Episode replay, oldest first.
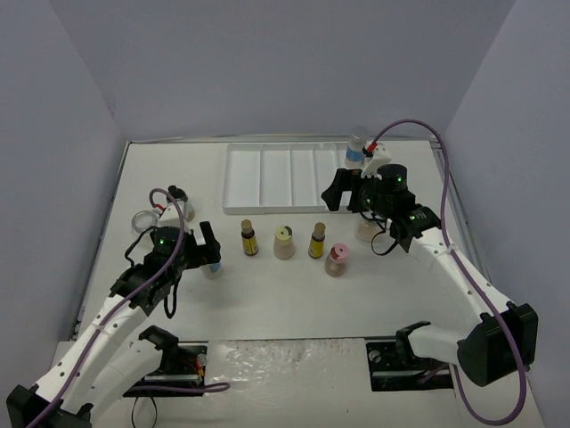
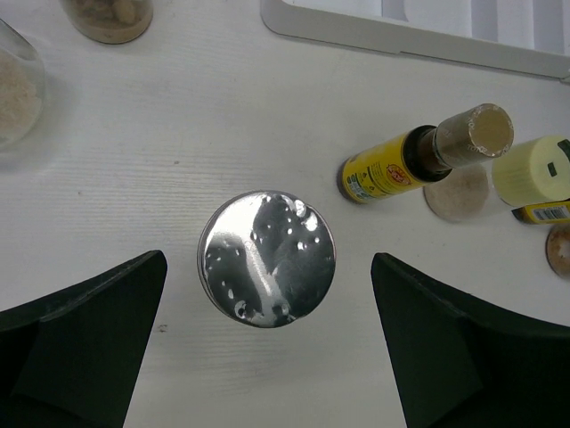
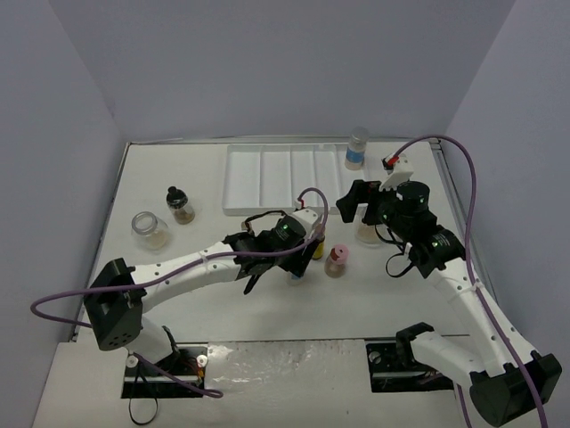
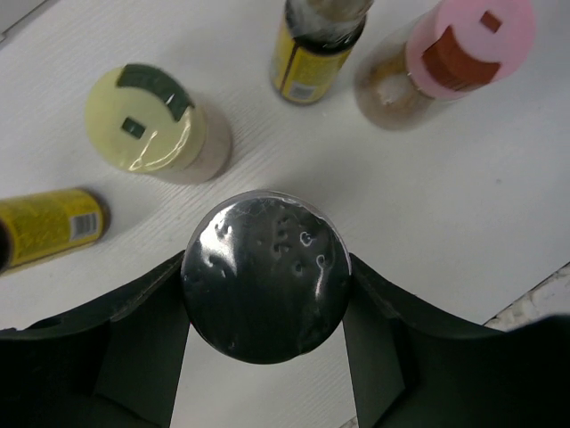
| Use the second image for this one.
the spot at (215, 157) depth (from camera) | 284 millimetres |
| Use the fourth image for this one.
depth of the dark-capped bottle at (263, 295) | 111 millimetres |
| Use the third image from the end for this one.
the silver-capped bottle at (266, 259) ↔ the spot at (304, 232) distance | 19 millimetres |
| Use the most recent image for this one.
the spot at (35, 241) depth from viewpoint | 173 millimetres |
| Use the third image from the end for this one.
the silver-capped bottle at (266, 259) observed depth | 140 millimetres |
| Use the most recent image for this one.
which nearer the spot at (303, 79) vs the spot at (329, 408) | the spot at (303, 79) |
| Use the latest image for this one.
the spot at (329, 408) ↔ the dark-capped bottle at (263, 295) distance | 224 millimetres |
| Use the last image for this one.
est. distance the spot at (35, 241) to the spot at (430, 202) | 260 millimetres |
